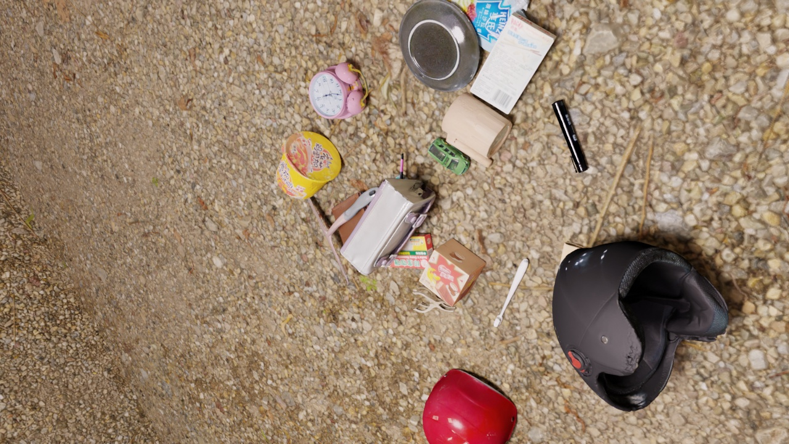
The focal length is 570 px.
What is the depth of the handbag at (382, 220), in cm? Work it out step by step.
Endpoints: (418, 179), (360, 273)
True size ≈ 23.2 cm
Size in pixels = sqrt((418 - 360)^2 + (273 - 179)^2) = 110 px
Distance from the camera = focal length * true size / size in pixels = 570 * 23.2 / 110 = 120.2 cm
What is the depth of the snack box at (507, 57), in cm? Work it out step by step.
Endpoints: (535, 23), (487, 103)
True size ≈ 16.3 cm
Size in pixels = sqrt((535 - 487)^2 + (103 - 23)^2) = 93 px
Distance from the camera = focal length * true size / size in pixels = 570 * 16.3 / 93 = 99.9 cm
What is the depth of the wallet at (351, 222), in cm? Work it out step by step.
Endpoints: (365, 205), (340, 243)
True size ≈ 10.8 cm
Size in pixels = sqrt((365 - 340)^2 + (243 - 205)^2) = 45 px
Distance from the camera = focal length * true size / size in pixels = 570 * 10.8 / 45 = 136.8 cm
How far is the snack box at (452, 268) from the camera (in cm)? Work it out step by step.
Endpoints: (467, 248), (434, 294)
True size ≈ 11.9 cm
Size in pixels = sqrt((467 - 434)^2 + (294 - 248)^2) = 57 px
Distance from the camera = focal length * true size / size in pixels = 570 * 11.9 / 57 = 119.0 cm
